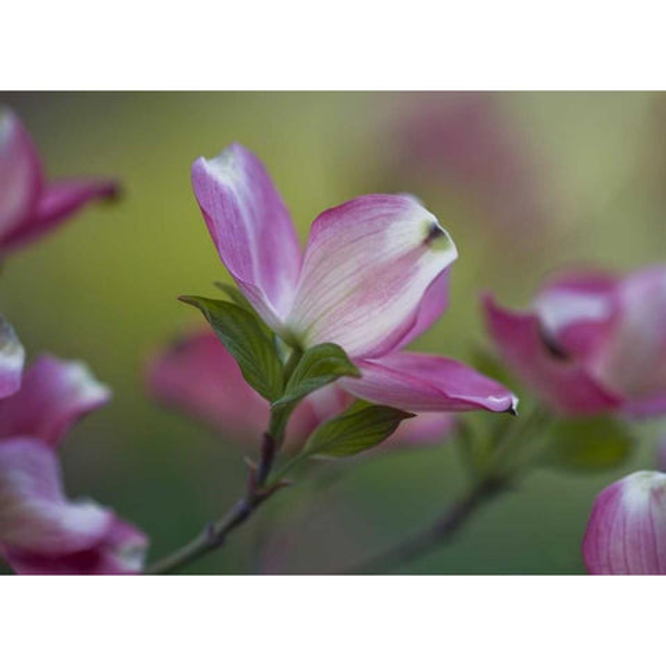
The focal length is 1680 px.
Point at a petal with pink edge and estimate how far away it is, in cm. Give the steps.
Position in the image: (250, 229)
Edges: (219, 154), (280, 329)
Size in the image = sqrt((280 - 219)^2 + (329 - 154)^2) = 185 px
True size: about 4.0 cm
Distance from the camera = focal length * true size / size in the image = 1680 * 4.0 / 185 = 36.3 cm
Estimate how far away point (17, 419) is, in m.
0.395
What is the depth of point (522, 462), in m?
0.488
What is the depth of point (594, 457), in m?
0.475
